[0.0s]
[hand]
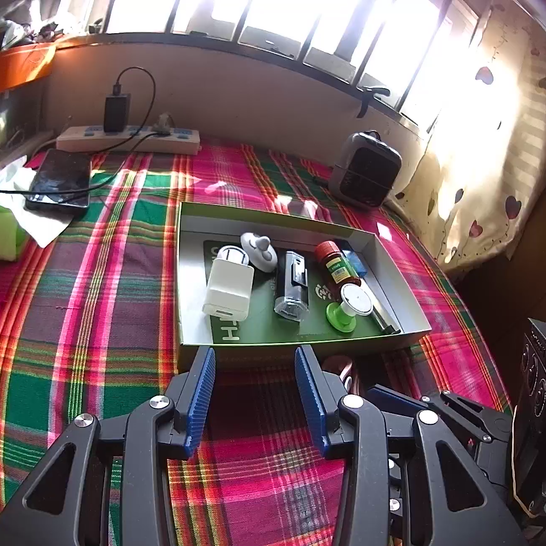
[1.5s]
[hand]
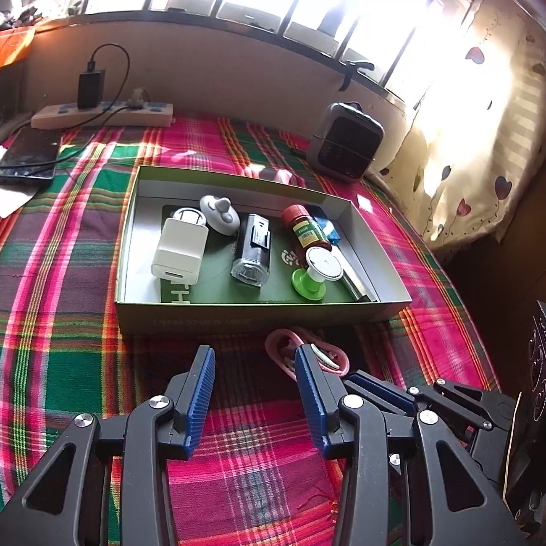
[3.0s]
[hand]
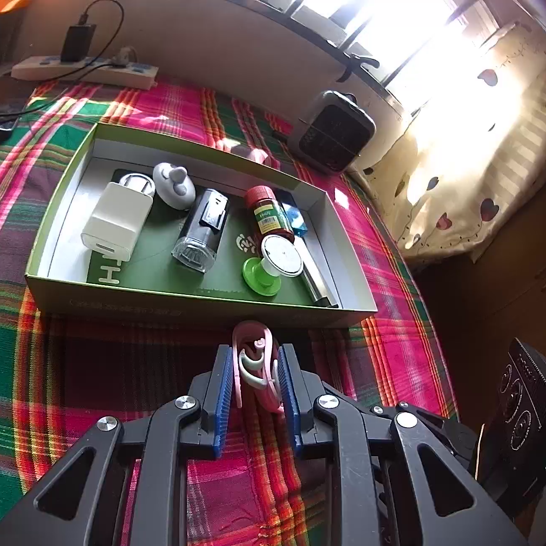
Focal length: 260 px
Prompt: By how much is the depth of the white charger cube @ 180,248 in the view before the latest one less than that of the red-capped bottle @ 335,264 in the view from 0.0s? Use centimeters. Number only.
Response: 7.5

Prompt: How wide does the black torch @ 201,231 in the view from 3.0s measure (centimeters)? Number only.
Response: 2.5

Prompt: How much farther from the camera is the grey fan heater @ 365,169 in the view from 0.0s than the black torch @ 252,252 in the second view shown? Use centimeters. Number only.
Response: 19.5

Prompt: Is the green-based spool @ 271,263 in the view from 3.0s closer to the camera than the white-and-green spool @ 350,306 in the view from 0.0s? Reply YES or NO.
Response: YES

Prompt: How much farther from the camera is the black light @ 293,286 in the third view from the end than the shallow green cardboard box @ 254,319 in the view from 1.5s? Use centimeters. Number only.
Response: 5.4

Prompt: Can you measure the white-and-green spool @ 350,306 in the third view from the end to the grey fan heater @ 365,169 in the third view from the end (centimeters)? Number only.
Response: 30.9

